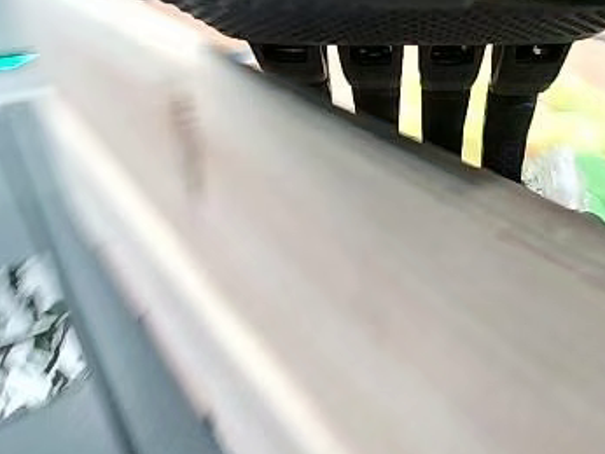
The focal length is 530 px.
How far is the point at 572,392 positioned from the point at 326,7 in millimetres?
63

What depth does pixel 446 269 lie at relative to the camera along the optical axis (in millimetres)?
72

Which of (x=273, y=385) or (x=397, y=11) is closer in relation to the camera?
(x=397, y=11)

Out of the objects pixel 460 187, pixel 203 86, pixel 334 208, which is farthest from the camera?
pixel 203 86

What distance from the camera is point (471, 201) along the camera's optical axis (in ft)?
0.210

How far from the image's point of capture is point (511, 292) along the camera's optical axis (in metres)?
0.063

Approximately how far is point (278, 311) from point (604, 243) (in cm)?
8.3

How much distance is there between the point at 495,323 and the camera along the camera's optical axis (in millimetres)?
68

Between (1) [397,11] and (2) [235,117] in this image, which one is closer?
(1) [397,11]

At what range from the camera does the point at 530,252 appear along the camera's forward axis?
2.30 inches

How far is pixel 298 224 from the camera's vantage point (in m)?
0.104

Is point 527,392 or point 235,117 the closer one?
point 527,392

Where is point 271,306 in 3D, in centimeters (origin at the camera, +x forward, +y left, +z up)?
(12.8, 0.6, -1.8)

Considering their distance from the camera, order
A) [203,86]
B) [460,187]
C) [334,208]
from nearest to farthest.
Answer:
[460,187]
[334,208]
[203,86]

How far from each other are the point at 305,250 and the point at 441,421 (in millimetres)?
40

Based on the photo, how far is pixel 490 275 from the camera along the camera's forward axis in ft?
0.214

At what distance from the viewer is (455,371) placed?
0.259 ft

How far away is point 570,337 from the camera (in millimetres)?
57

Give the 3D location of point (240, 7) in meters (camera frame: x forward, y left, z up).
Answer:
(0.084, 0.009, 0.034)

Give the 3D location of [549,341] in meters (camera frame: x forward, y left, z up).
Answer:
(0.060, -0.029, -0.014)

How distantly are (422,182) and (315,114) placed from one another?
0.025 m

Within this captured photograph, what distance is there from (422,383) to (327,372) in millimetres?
31
